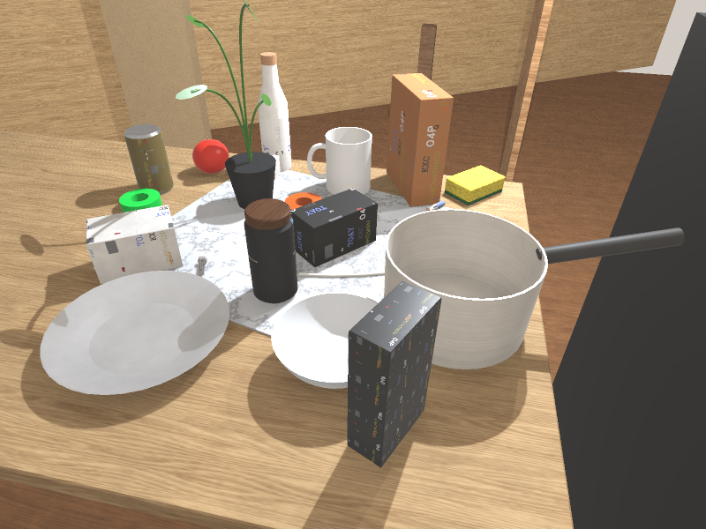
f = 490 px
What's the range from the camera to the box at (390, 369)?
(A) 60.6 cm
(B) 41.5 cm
B
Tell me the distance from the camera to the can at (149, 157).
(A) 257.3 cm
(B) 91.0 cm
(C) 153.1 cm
B
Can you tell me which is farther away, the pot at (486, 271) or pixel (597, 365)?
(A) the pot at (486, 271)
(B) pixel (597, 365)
B
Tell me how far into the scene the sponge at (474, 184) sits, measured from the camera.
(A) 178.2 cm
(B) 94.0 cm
B
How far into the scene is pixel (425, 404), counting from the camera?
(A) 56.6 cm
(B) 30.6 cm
A
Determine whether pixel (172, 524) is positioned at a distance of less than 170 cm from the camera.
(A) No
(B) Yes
B
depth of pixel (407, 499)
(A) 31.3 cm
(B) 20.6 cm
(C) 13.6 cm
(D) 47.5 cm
D
